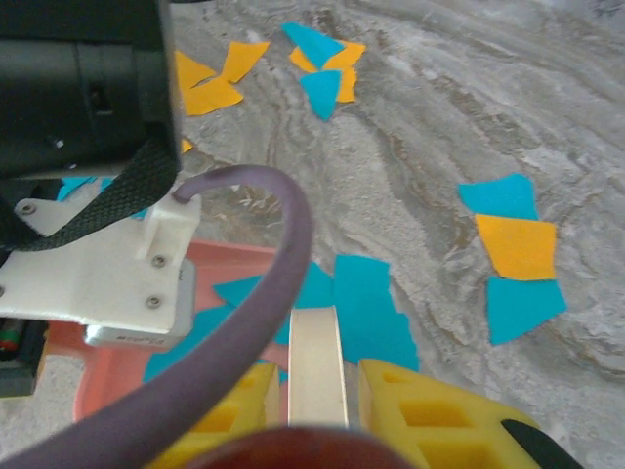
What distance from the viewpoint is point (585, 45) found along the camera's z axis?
42.6cm

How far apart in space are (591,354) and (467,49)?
32.3 centimetres

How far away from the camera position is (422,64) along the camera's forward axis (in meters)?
0.40

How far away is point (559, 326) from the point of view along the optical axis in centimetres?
28.1

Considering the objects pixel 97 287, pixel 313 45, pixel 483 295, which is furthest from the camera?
pixel 313 45

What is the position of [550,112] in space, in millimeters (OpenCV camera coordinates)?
(236, -122, 377)

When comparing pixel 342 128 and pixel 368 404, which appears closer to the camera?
pixel 368 404

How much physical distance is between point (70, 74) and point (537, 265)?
0.32m

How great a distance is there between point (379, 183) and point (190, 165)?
164 mm

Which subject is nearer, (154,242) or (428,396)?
(428,396)

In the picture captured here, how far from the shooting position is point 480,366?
266mm

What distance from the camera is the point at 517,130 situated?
1.197 feet

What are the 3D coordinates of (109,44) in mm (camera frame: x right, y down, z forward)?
(-43, -40, 79)

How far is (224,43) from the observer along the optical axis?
15.76 inches

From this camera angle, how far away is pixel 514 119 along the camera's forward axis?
0.37 meters

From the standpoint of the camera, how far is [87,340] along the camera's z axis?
6.29 inches

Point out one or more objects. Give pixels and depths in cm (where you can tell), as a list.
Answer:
- cream flat sweeper [316,361]: 8.8 cm
- purple cable [264,293]

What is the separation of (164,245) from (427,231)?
0.701ft
